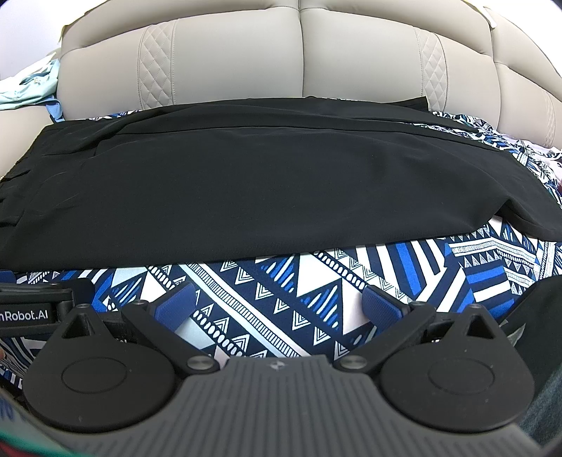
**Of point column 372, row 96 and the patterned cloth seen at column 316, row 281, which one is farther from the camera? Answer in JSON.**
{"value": "point column 372, row 96"}

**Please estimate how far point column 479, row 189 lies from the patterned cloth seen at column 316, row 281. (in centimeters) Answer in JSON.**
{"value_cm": 20.3}

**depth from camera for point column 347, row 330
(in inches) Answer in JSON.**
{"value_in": 5.5}

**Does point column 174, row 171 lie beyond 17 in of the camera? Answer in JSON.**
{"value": false}

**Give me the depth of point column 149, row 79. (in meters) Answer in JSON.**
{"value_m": 0.484}

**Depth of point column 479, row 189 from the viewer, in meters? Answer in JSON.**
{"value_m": 0.210}

